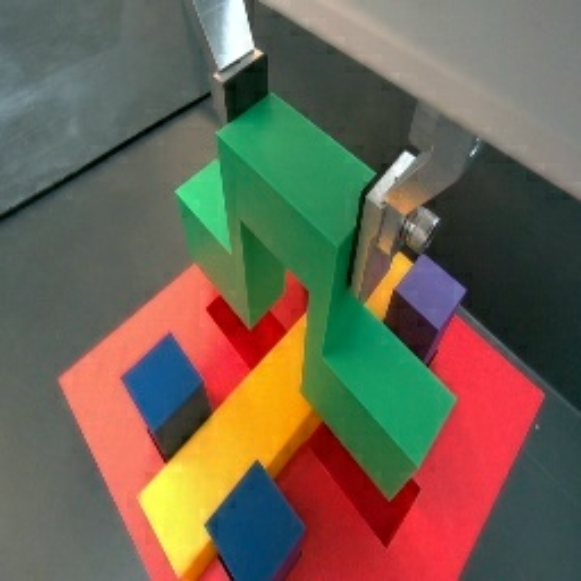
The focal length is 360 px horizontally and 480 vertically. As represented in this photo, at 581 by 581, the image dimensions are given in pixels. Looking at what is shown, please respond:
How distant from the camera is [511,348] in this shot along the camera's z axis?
30.7 centimetres

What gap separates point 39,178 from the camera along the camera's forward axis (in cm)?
38.4

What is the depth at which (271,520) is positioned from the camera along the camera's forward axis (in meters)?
0.146

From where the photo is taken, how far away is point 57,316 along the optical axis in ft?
1.048

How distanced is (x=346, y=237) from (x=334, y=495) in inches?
5.18

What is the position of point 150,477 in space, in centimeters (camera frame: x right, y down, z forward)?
(-7.8, 8.2, 20.6)

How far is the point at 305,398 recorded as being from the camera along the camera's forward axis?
0.198 m

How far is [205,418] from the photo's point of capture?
0.651 ft

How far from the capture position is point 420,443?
14.5 centimetres

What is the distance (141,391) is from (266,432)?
0.066 metres

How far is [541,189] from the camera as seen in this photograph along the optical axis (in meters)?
0.251

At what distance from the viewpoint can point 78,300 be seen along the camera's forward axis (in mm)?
327

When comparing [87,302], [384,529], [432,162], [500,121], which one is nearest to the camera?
[500,121]

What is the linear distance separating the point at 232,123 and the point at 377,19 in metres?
0.091

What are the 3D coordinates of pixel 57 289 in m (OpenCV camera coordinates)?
(-0.215, -0.001, 0.333)

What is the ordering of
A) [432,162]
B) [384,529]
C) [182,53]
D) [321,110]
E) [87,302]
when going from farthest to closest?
[182,53]
[321,110]
[87,302]
[384,529]
[432,162]

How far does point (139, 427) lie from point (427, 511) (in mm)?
175

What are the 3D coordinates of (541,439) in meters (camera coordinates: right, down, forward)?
(0.201, 0.087, 0.274)

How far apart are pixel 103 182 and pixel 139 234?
83 millimetres

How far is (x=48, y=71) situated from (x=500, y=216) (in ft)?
1.535

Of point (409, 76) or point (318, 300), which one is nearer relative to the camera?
point (409, 76)

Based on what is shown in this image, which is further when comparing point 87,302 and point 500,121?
point 87,302

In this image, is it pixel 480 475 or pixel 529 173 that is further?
pixel 529 173
